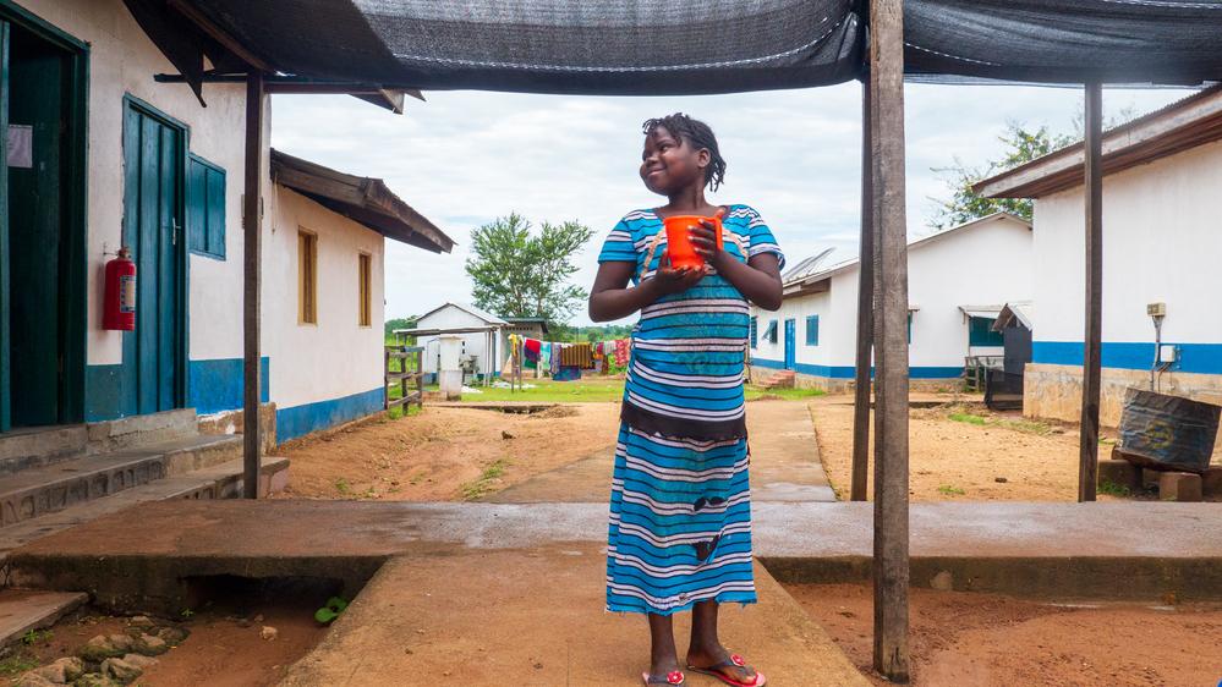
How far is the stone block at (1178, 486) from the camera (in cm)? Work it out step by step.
Opposite edges: (1158, 486), (1203, 486)
Real size ~ 35.4 cm
Size in the image = 1203 - 1158 = 45 px
Focal length ~ 850 px
Depth = focal length * real size / size in the image = 850 * 35.4 / 45 = 668.7 cm
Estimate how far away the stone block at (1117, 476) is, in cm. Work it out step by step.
Opposite edges: (1097, 475), (1143, 475)
Real size ~ 39.7 cm
Size in the image = 1143 - 1097 = 46 px
Depth = focal length * real size / size in the image = 850 * 39.7 / 46 = 733.6 cm
